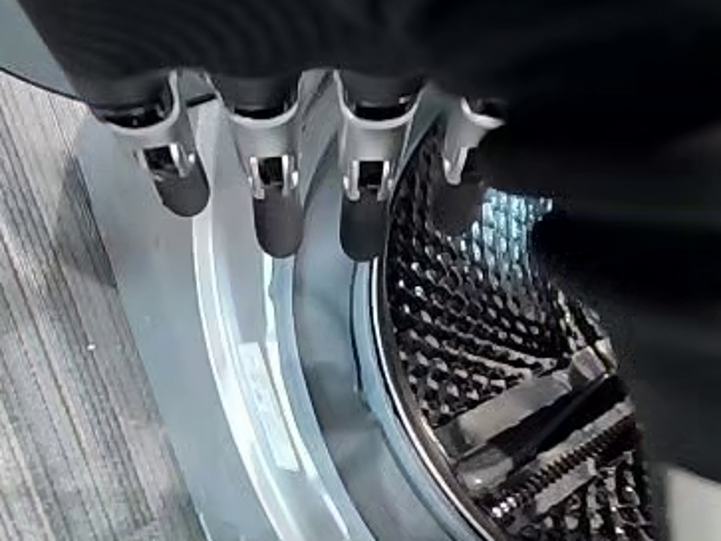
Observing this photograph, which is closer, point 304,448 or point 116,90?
point 116,90

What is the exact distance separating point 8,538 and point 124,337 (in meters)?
0.189

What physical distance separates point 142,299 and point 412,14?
0.511 metres

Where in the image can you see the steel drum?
(517, 345)

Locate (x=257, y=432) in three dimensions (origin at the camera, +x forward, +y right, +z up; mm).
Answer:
(434, -74, -117)

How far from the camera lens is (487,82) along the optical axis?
71 mm

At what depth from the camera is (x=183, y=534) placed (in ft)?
1.853

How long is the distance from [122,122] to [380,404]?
0.948 ft

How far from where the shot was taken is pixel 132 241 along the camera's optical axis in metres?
0.534

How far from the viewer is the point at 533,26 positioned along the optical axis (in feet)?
0.202

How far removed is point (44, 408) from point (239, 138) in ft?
1.521

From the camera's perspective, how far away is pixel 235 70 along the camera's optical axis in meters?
0.090

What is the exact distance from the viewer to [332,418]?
394 millimetres

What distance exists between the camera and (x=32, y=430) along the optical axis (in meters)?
0.505

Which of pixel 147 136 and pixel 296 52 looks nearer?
pixel 296 52

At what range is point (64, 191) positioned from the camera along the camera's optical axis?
54.3cm

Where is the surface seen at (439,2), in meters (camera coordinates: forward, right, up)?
(0.066, 0.008, 0.027)

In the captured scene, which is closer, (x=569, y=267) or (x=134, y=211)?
(x=569, y=267)
